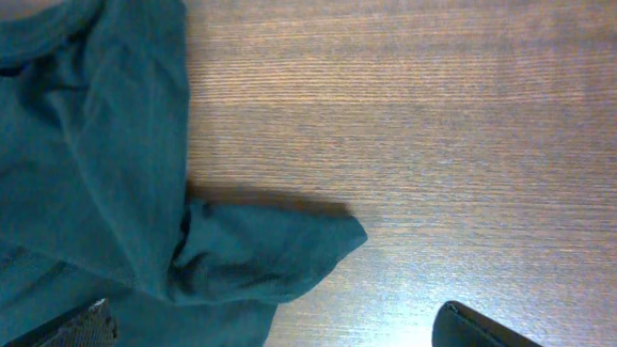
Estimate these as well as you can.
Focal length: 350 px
Input: What's the sideways correction so the jaws line up with the dark cloth at (70, 227)? Round it.
Output: Left 16 cm
Input: The dark cloth at (70, 227): how far in front of the fingers, along the direction the hand points? Round it.
Output: 16 cm
